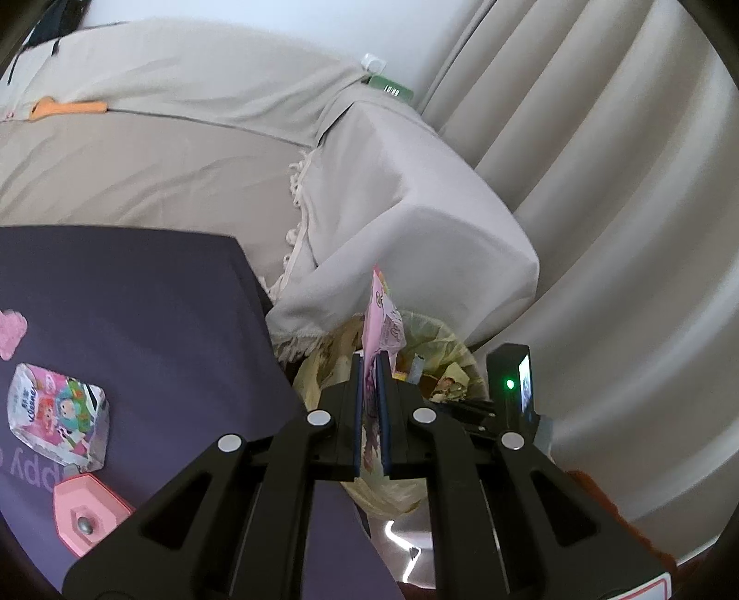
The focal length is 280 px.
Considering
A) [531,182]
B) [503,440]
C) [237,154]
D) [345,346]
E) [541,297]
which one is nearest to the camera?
[503,440]

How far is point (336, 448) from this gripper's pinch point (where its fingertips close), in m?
0.07

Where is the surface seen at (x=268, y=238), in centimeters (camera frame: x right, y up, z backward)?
(-14.9, 8.6, -40.8)

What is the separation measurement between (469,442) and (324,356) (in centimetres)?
27.3

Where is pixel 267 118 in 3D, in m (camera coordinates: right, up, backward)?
(-0.276, 0.489, -0.640)

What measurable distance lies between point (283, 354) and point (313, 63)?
746 mm

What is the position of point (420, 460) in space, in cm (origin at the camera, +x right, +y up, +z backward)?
(1.4, -4.2, -6.2)

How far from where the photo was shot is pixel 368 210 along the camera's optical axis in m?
0.33

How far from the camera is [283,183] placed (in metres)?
0.52

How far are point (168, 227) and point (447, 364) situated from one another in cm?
43.6

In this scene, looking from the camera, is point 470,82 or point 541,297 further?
point 470,82

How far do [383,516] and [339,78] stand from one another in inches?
36.63

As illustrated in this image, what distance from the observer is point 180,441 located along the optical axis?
6.05 inches

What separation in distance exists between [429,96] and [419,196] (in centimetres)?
75.1

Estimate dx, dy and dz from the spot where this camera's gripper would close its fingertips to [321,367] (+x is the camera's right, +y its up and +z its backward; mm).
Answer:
(-52, -47, -183)

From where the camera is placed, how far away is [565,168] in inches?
13.51

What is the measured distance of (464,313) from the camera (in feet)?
1.35

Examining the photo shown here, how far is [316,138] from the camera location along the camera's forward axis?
70.4 cm

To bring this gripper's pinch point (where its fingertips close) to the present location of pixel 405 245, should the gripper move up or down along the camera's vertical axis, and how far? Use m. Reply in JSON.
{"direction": "up", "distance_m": 0.088}

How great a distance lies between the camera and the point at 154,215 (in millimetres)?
316

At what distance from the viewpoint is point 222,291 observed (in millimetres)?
261

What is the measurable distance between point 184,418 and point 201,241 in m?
0.21

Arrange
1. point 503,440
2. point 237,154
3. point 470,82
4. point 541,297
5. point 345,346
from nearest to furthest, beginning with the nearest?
1. point 503,440
2. point 345,346
3. point 541,297
4. point 237,154
5. point 470,82

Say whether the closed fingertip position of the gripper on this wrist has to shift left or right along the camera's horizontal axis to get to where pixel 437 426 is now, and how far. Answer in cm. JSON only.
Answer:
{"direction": "right", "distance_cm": 1.9}

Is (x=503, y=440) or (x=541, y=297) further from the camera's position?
(x=541, y=297)

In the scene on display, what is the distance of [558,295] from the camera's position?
0.36 metres

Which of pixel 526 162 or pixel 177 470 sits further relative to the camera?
pixel 526 162
